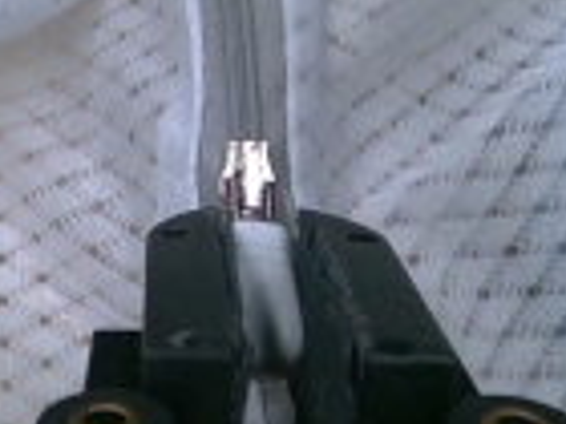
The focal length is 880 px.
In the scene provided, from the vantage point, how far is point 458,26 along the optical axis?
5.55 inches

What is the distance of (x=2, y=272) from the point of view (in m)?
0.138

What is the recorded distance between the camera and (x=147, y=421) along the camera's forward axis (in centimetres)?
6.6

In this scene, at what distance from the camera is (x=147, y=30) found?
0.127 meters

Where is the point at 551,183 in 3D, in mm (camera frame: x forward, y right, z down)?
(133, 38, -4)

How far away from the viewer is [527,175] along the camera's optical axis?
0.136 meters

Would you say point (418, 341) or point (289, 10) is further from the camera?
point (289, 10)

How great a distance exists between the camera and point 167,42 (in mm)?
125

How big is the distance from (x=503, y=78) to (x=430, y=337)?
72 mm

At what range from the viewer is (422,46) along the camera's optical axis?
0.139 m

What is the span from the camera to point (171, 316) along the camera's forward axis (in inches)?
2.95

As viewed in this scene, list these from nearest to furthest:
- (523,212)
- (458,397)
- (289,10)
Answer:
(458,397), (289,10), (523,212)

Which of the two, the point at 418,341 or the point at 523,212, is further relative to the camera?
the point at 523,212

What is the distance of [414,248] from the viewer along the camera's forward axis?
130 millimetres

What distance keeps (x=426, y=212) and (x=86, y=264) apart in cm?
5.2

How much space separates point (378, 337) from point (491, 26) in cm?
8.3

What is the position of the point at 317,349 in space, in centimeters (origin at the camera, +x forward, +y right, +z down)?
(8.2, 0.3, 1.3)

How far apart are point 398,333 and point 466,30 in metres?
0.080

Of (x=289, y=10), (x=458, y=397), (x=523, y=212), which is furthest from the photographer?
(x=523, y=212)

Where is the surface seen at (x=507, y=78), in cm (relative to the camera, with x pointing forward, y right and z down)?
(13.6, 3.3, -2.0)

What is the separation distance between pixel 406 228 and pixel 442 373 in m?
0.060
